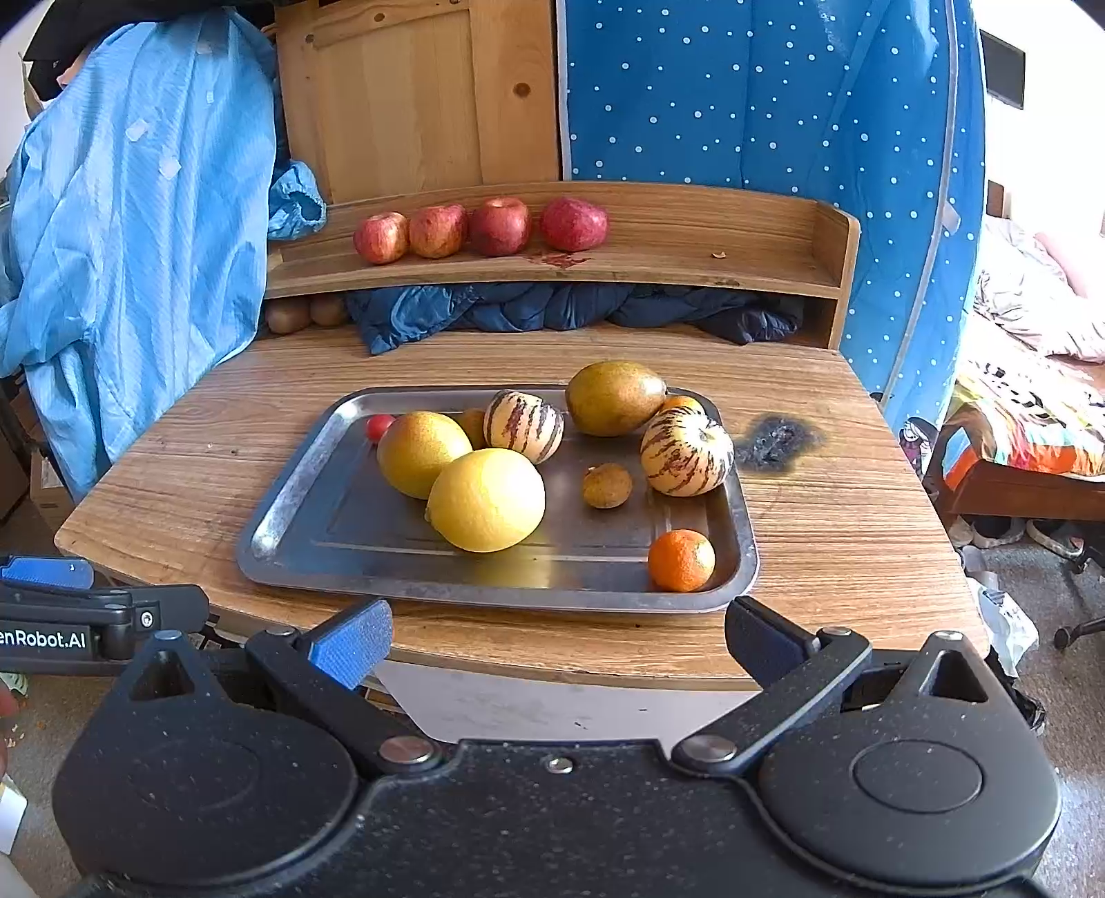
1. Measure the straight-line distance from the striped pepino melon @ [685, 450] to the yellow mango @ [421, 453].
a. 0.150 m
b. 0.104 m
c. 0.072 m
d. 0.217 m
a
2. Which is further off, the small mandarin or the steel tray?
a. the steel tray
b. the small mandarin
a
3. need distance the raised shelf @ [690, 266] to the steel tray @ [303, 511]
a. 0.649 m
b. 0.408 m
b
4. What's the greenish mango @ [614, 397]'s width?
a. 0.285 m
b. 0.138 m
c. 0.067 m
c
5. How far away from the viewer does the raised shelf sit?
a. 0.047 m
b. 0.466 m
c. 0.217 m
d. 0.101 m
b
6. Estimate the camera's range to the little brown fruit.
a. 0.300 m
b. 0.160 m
a
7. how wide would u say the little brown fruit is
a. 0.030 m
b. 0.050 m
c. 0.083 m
a
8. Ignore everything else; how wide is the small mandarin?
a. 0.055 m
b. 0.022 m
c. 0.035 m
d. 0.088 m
c
